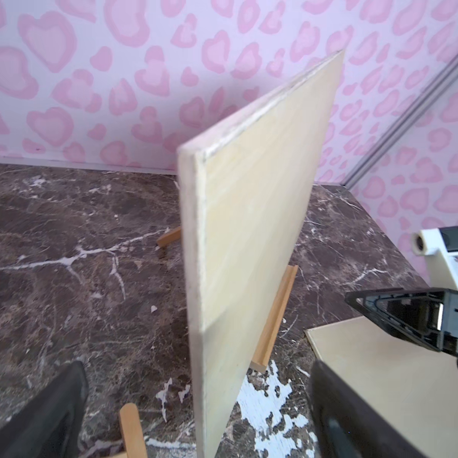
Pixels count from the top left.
Query: depth of the pale wooden easel leg at (x=132, y=433)
(Unit: centimetres)
Result: 25.7 centimetres
Query: The pale wooden easel leg at (x=132, y=433) — left of the gripper or not?
Result: Yes
Query: Find the gripper displacement, left-right and up-down in the camera view, that aligns it with the pale plywood board at (x=247, y=166). (Unit: centimetres)
Result: Right 2.0 centimetres, up 6.2 centimetres
Query: if the hand moves 5 centimetres straight ahead, does it still fall short of the pale plywood board at (x=247, y=166)
Result: No
Query: What's the vertical misalignment between the gripper heading and the pale wooden easel leg at (x=132, y=433), seen in the wrist cam in centimetres?
Result: Down 20.0 centimetres
